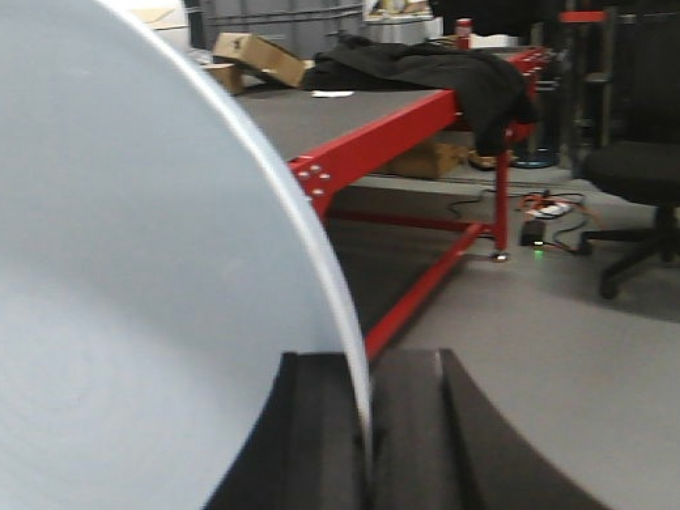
z offset point (649, 143) from point (141, 487) - 209.0 cm
point (579, 441)/point (25, 494) closer to camera - point (25, 494)
depth at point (538, 301) - 227.1 cm
farther from camera (the white plate at pixel (101, 293) vs point (267, 250)) - the white plate at pixel (101, 293)
viewer distance to point (90, 494) - 15.9 cm
the white plate at pixel (101, 293) to point (538, 301) dist - 225.2 cm
